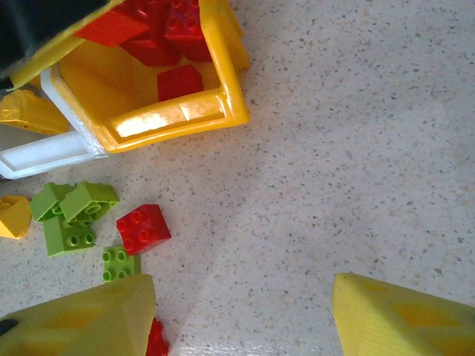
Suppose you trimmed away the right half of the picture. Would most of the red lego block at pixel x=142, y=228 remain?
yes
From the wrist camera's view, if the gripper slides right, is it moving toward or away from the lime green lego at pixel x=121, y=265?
away from
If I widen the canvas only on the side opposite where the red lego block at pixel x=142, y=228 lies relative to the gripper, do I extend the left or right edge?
right
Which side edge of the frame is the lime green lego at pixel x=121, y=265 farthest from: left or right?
right
